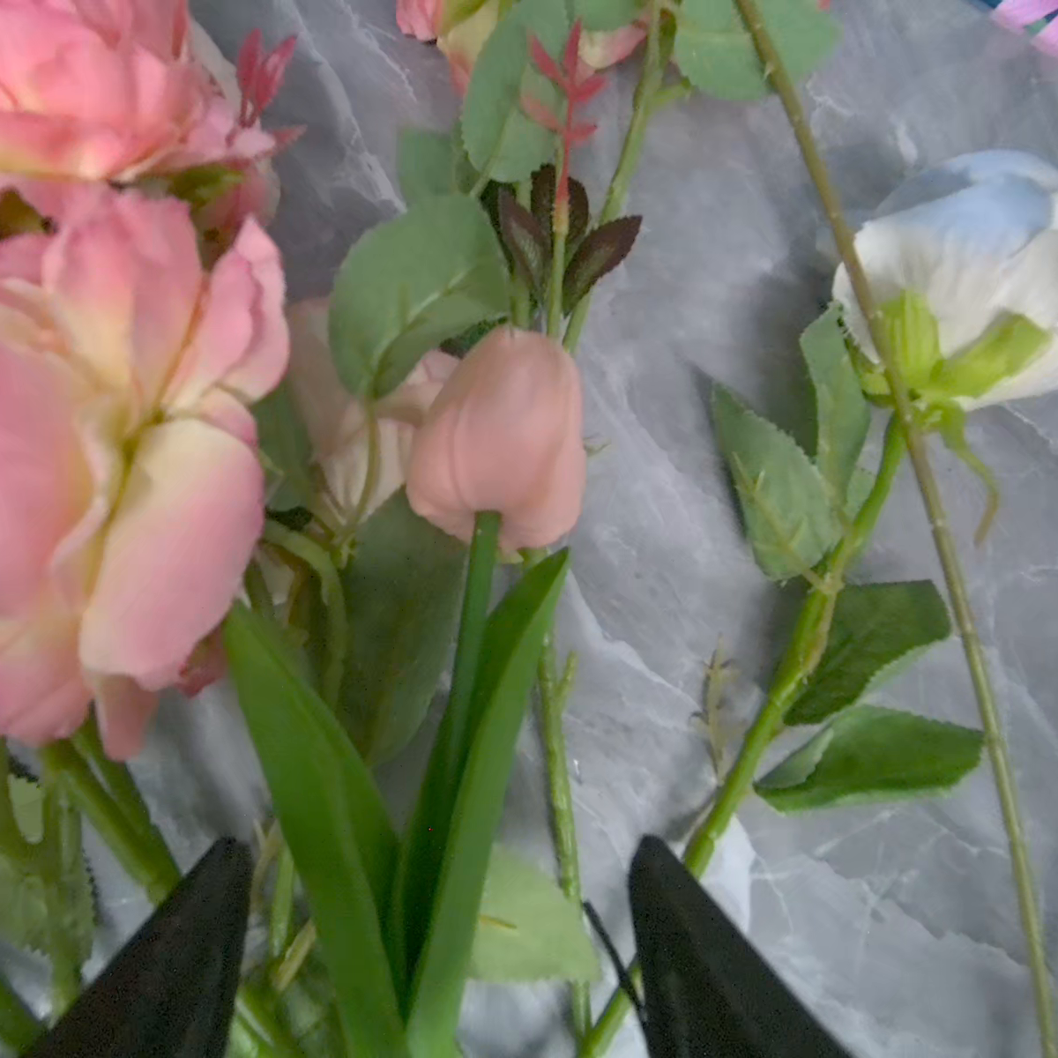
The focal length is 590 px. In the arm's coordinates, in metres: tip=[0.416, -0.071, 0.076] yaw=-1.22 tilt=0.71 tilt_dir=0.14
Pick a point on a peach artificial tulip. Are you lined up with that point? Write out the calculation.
Peach artificial tulip: at (496, 438)
Going straight down, the gripper lands at: (449, 864)
Gap right in the image ≈ 0.006 m
Gap up in the image ≈ 0.064 m
Image right, in the arm's axes = (cos(yaw), sin(yaw)) = (cos(-1.22), sin(-1.22)) = (0.344, -0.939)
Image up, in the arm's axes = (-sin(yaw), cos(yaw)) = (0.939, 0.344)
Move = gap right × image right + gap up × image up = 0.006 × (0.344, -0.939) + 0.064 × (0.939, 0.344) = (0.062, 0.016) m
Target = tip + move = (0.416, -0.071) + (0.062, 0.016) = (0.478, -0.055) m
Length of the move = √(0.062² + 0.016²) = 0.064 m
Lined up (within 0.02 m)? 0.064 ≥ 0.02, so no
